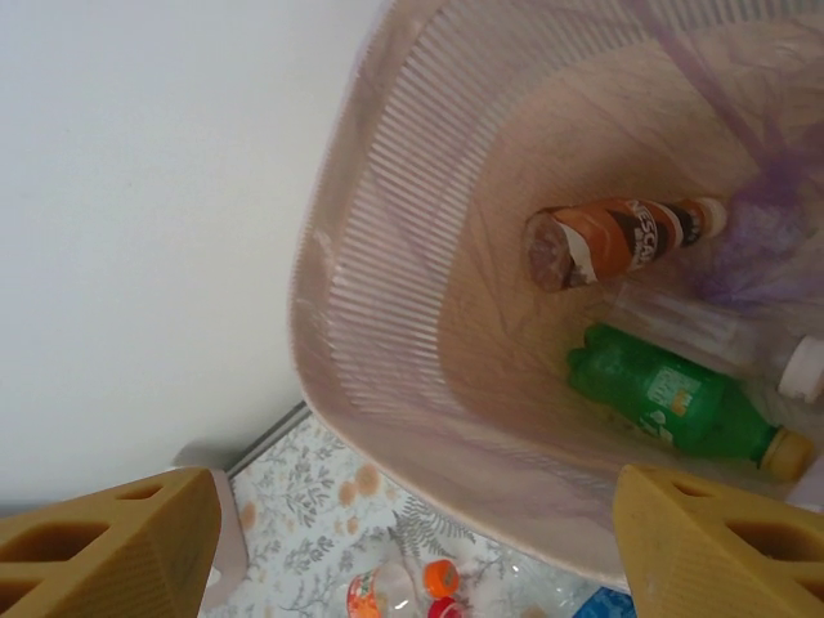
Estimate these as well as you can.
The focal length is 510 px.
If someone crossed the brown bottle located at (x=618, y=238) over to the gripper's opposite side, would it move right or left as seen by the camera?
A) right
B) left
B)

Working up from the photo's lower edge, would the green bottle located at (x=670, y=399) be met sooner than the brown bottle located at (x=618, y=238)?
A) yes
B) no
A)

